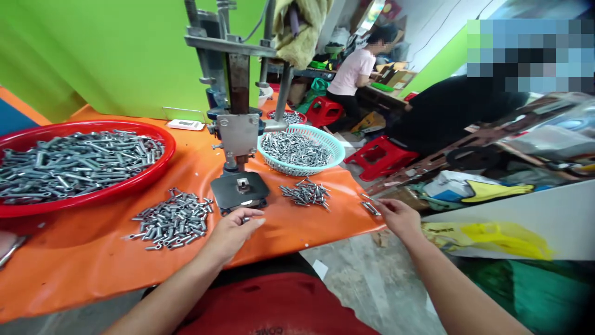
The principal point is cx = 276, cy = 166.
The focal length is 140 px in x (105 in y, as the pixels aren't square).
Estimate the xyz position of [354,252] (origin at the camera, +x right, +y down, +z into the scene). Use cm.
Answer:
(49.7, 73.0, 92.4)

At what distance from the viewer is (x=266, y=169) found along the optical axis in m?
0.478

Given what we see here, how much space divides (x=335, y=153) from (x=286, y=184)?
9.52 inches

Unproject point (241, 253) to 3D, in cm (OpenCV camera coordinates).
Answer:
(-7.2, 23.5, 29.3)

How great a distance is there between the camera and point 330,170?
51.0 cm

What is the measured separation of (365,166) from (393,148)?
0.949ft

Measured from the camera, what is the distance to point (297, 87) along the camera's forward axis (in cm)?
233.6

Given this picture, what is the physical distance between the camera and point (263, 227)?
337 mm

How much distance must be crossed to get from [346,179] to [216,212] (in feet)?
1.348

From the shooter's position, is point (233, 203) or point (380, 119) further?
point (380, 119)

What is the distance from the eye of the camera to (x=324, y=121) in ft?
5.896

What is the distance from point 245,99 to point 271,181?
327 mm

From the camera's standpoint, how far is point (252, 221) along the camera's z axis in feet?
0.866

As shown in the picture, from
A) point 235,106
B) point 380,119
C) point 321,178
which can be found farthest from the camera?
point 380,119

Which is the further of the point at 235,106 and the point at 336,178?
the point at 336,178

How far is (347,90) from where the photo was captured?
1575 millimetres

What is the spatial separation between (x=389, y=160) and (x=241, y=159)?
4.780ft

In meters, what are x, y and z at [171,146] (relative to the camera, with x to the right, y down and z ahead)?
(-0.259, -0.064, 0.356)

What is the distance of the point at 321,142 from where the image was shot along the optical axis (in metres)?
0.566

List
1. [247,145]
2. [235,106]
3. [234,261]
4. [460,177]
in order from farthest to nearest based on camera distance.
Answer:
[460,177], [234,261], [247,145], [235,106]

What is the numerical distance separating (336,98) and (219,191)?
204.0cm

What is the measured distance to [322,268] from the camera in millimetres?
838

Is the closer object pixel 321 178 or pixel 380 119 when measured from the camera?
pixel 321 178
